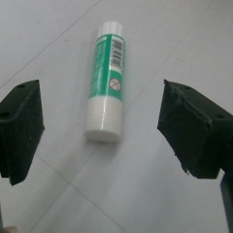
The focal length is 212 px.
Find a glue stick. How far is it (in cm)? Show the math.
Pixel: (105, 82)
Opposite edges: (91, 80), (121, 82)
Apparent span = √((121 − 91)² + (82 − 80)²) = 30 px
Real span ≈ 2.2 cm
Depth = focal length × real span / apparent span = 212 × 2.2 / 30 = 15.5 cm
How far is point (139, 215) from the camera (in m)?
0.139
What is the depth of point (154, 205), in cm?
14.1
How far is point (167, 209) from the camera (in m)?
0.141
